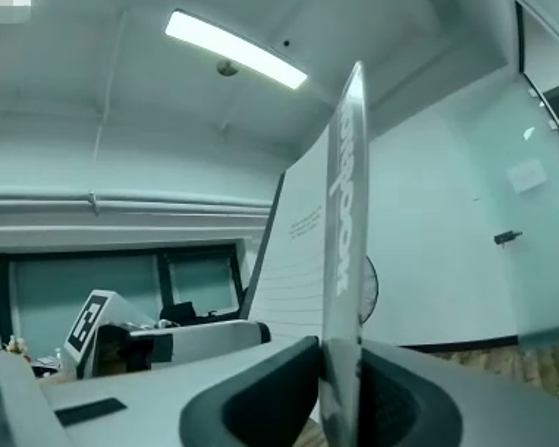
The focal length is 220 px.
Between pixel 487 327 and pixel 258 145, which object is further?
pixel 258 145

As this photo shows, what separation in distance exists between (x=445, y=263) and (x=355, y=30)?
2462 mm

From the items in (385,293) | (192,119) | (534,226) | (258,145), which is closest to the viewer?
(534,226)

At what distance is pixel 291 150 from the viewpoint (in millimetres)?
3483

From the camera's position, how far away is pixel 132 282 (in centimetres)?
215.7

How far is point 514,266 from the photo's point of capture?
1.122 meters

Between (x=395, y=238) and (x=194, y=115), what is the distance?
8.951 feet

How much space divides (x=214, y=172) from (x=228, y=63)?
1312 mm

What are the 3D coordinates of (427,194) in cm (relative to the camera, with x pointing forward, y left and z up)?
(178.9, -138.2, 29.3)

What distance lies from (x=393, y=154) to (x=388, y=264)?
3.922 ft

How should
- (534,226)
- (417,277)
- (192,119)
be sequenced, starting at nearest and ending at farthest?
(534,226)
(417,277)
(192,119)

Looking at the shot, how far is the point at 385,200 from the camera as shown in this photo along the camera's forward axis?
7.170 ft

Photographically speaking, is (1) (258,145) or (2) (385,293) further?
(1) (258,145)

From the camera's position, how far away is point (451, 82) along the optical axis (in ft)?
5.098

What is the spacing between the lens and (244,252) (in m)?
2.653

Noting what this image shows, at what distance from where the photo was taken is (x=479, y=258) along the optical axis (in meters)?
1.372

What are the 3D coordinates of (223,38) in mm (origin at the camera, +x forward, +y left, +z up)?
(1307, 440, 1259)

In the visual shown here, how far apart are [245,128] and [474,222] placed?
2.901m

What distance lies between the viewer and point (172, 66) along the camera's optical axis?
191.6 cm

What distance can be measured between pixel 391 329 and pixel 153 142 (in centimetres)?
333.8

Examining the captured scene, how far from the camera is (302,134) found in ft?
10.641

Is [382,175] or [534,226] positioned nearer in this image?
[534,226]

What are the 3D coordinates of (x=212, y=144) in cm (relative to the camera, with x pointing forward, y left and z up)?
(275.7, 86.6, 98.5)
